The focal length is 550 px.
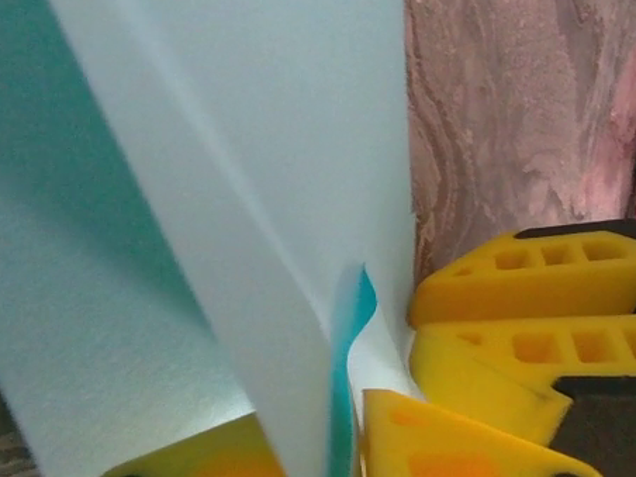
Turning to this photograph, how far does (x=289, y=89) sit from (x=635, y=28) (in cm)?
30.6

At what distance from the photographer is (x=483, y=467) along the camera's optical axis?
0.069 metres

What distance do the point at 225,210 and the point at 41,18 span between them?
3.9cm

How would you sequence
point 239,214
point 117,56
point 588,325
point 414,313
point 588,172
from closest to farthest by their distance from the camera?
1. point 117,56
2. point 239,214
3. point 588,325
4. point 414,313
5. point 588,172

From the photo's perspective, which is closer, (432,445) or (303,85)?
(432,445)

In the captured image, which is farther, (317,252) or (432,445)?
(317,252)

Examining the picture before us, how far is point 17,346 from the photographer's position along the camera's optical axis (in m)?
0.070

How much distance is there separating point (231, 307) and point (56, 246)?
3.3 cm

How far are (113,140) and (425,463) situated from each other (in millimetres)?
57

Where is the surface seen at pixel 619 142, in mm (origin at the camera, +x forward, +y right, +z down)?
(341, 193, -61)

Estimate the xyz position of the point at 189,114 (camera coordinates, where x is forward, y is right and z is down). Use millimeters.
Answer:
(82, -19, -19)

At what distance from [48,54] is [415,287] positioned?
11.5cm

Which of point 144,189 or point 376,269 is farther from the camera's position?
point 376,269

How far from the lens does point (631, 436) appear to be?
0.107 metres

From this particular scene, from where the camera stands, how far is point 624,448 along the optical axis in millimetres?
109

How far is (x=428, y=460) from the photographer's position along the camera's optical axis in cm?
7.0

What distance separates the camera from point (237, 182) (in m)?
0.092

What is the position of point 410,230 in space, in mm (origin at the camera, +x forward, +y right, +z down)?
(145, 24, -2)

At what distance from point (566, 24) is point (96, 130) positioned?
0.203 metres

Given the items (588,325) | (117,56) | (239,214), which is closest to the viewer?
(117,56)

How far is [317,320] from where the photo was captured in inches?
4.54

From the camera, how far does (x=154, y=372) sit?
0.086 meters

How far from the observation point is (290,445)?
7.2cm
